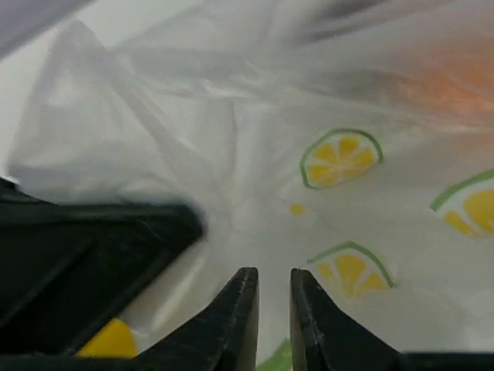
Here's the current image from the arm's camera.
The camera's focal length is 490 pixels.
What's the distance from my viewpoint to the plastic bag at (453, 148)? 13.2 in
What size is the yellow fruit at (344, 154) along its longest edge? 2.4 in
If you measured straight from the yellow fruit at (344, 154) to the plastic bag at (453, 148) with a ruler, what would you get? 3.0 in
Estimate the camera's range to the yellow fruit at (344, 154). 14.5 in
